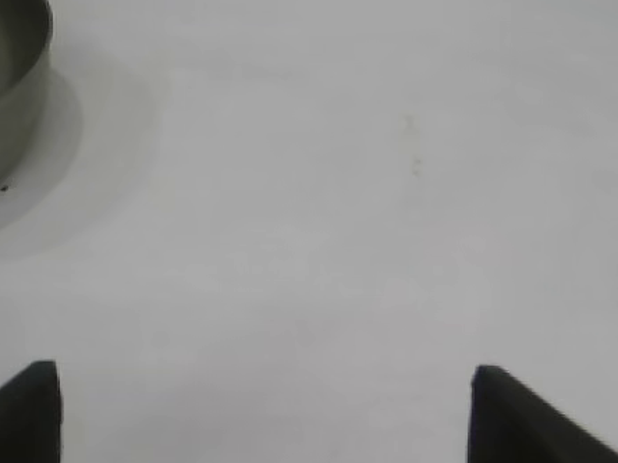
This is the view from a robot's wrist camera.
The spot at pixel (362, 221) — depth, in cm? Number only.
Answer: 45.3
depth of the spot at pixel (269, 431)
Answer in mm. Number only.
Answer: 358
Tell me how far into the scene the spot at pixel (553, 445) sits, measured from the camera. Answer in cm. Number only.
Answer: 9.6
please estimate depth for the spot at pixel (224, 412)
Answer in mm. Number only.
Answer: 363
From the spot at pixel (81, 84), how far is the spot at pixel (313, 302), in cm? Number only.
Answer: 26.0
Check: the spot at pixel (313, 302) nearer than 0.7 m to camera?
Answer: Yes
